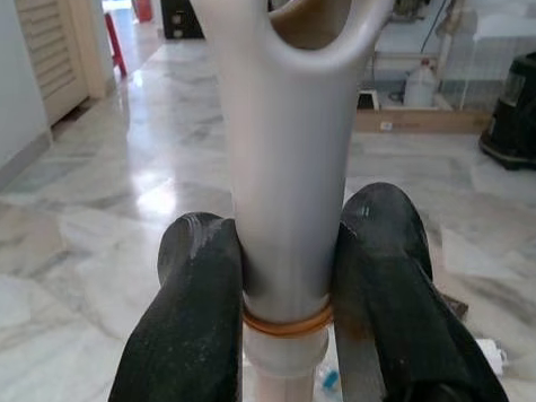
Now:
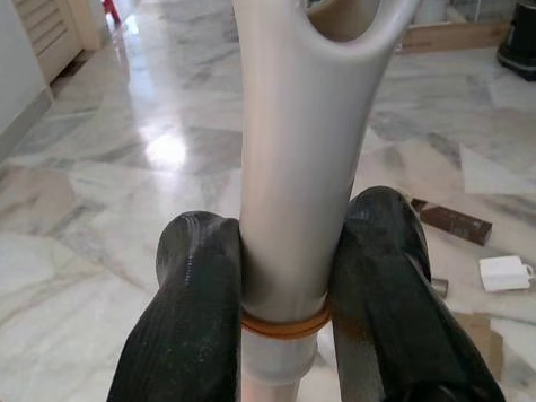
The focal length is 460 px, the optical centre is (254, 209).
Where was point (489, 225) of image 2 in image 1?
[465, 306]
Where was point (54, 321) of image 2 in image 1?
[24, 367]
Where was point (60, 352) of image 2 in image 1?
[25, 401]
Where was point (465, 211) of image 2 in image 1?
[443, 291]
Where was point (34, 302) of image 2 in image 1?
[6, 345]
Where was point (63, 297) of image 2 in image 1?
[37, 343]
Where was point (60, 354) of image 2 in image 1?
out of view
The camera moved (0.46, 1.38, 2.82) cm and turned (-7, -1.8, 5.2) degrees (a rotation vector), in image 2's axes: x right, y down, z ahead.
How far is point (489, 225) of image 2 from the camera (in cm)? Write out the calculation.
Same point in image 1: (465, 306)
Lens distortion: small
Corrected for the turn = (465, 306) rotated by (7, 1.8, -5.2) degrees = (485, 230)
Shift in y = 230 − 225 = 5 px, too small to triangulate
Depth by eye ≈ 109.6 cm
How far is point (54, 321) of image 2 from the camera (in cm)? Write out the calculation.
Same point in image 1: (24, 367)
Lens distortion: small
Corrected for the turn = (24, 367) rotated by (7, 1.8, -5.2) degrees = (61, 323)
Shift in x = 61 − 54 = 7 px, too small to triangulate
Depth by eye ≈ 107.6 cm
